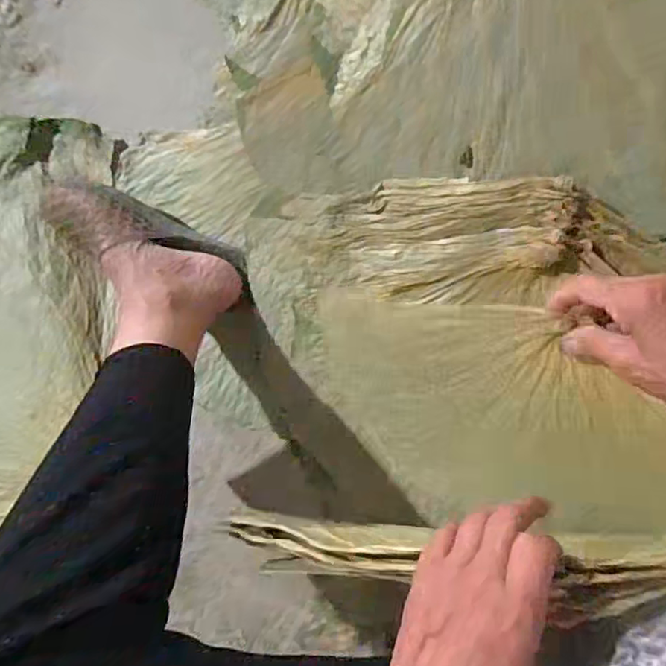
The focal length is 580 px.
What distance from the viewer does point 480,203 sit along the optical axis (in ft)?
1.622

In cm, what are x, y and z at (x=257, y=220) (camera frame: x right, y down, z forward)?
(-6.9, -11.4, 58.8)

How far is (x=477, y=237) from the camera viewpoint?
50.3cm

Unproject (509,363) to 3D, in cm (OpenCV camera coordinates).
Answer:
(14.1, 2.3, 44.3)

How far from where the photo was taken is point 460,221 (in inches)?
19.86

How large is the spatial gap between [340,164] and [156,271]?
0.200m

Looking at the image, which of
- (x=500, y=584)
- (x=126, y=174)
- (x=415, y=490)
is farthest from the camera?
(x=126, y=174)

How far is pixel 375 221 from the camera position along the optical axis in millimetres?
539

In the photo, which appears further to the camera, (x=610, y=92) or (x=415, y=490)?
(x=415, y=490)

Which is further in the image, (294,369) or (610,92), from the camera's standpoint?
(294,369)

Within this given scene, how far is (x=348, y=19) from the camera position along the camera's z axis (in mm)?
510

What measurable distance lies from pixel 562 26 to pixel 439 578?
42.8 centimetres

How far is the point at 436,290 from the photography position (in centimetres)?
53.3

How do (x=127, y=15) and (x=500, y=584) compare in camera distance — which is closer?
(x=500, y=584)

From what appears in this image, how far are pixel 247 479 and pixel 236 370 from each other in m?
0.119

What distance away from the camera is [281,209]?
57.0 cm

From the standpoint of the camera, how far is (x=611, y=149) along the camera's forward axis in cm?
47.0

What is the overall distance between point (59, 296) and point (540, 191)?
1.661 feet

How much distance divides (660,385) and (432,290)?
0.243 metres

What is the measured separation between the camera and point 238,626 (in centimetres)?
64.8

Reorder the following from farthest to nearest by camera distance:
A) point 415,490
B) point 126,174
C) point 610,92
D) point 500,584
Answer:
point 126,174 → point 415,490 → point 610,92 → point 500,584

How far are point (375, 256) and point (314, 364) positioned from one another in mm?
136

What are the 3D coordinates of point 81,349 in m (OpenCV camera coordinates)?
(-0.254, 0.011, 0.665)
